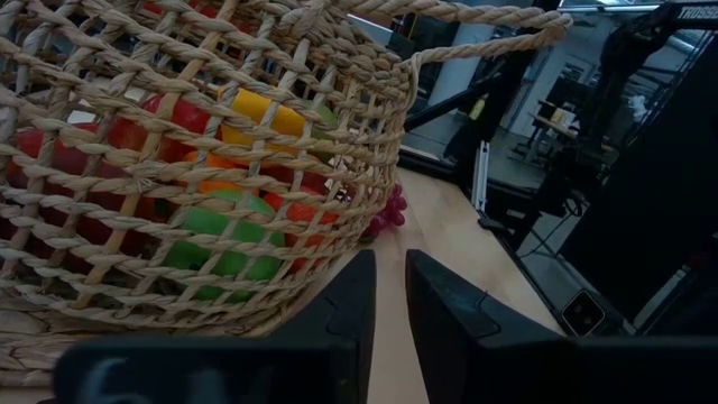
Depth to the basket seen at column 202, row 167, please.
18.6 centimetres
Camera-to-point column 218, row 216 range?
21.0 centimetres
what is the distance from camera to point column 82, row 203 minus the distance to point column 512, row 346
12.0 centimetres
Tell me whether point column 193, row 262 is closer to the camera than point column 381, row 284. Yes or no?
yes
